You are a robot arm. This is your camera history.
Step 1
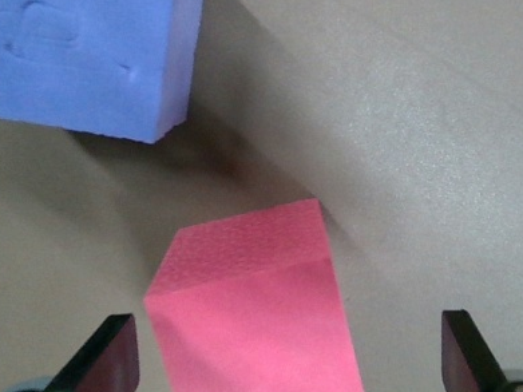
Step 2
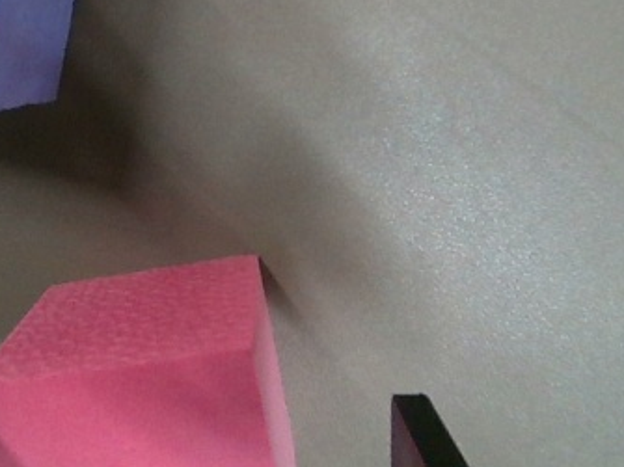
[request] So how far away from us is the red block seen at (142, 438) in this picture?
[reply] around 13.4 centimeters
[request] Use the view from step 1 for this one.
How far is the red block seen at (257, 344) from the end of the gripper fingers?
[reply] around 1.6 centimeters
